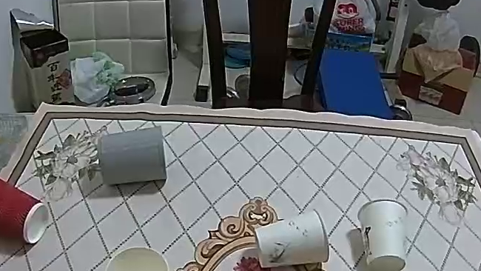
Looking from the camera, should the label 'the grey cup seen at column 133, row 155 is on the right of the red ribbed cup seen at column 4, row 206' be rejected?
no

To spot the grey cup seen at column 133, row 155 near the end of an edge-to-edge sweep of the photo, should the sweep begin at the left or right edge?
right

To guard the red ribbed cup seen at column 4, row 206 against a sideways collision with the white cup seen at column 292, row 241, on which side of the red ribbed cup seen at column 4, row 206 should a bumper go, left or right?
right

